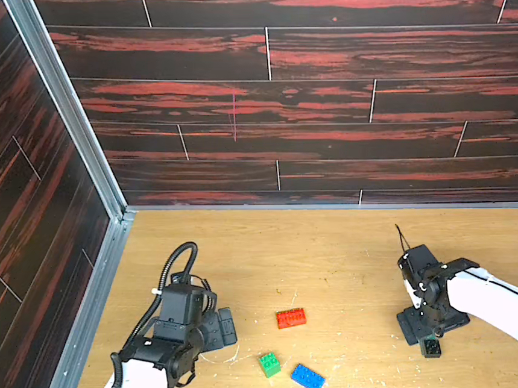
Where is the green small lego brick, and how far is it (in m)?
(271, 365), 0.898 m
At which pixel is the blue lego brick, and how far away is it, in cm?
(314, 382), 89.4 cm
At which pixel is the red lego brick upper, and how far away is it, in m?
(285, 319), 0.986 m
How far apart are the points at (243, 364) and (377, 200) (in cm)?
59.0
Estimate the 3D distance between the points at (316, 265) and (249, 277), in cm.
17.0
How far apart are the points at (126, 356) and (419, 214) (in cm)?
86.6
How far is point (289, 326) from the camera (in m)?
0.992
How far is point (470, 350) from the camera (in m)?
0.957
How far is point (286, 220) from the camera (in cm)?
120.0
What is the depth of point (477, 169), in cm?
116.8
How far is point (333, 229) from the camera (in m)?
1.177
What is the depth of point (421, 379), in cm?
91.9
